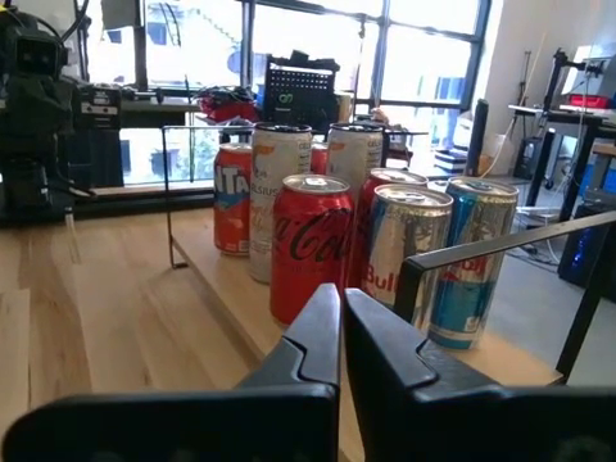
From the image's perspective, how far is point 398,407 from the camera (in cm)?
6.2

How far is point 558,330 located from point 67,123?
2.331 meters

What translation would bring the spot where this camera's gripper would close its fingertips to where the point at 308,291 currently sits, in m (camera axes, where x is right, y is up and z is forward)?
(-0.010, -0.030, 0.226)

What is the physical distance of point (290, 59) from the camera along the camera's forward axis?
2458 millimetres

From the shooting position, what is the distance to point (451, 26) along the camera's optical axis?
4645 millimetres

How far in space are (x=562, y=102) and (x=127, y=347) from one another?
3.784 metres

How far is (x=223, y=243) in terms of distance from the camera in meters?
0.477

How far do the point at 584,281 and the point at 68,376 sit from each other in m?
2.962

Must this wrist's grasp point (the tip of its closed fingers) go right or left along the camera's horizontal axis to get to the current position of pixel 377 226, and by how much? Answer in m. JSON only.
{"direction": "right", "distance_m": 0.035}

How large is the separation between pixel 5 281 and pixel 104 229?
188mm

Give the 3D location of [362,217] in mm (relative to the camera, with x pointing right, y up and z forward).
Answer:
(50, 12, 382)

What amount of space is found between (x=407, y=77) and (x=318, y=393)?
505.9cm

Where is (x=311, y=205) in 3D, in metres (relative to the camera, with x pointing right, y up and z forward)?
(0.002, 0.019, 0.312)

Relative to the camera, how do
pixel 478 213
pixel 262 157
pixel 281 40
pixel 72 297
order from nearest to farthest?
pixel 478 213, pixel 262 157, pixel 72 297, pixel 281 40

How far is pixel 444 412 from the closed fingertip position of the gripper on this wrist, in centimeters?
6.2

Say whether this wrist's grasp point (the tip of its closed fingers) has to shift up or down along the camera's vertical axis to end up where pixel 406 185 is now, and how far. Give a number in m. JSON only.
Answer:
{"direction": "up", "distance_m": 0.051}

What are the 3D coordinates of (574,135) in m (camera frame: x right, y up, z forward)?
(1.986, 0.713, 3.087)

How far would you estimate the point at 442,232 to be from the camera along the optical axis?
0.268 metres

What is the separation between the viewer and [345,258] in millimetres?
346

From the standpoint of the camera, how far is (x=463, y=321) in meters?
0.327

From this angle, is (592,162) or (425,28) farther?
(425,28)

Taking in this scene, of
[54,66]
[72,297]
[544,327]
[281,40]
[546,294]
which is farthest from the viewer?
[281,40]

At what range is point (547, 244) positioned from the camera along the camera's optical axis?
3.127 metres

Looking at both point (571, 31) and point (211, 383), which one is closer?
point (211, 383)

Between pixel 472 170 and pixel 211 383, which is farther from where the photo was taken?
pixel 472 170

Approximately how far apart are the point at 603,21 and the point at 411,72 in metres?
2.035

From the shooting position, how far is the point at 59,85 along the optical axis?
48.5 cm
